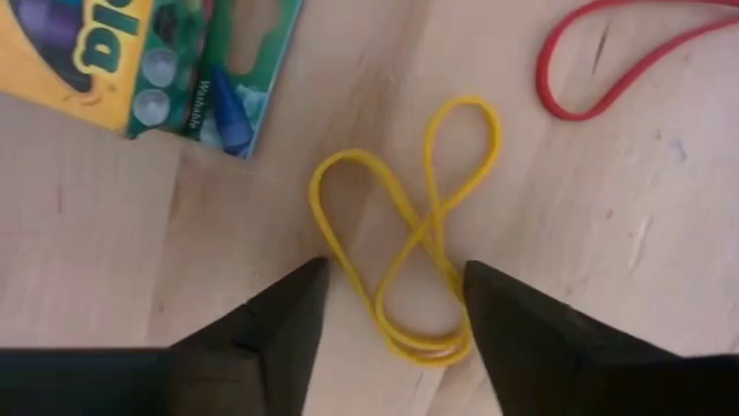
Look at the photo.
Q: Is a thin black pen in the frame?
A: no
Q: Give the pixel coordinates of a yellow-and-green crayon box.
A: (151, 58)
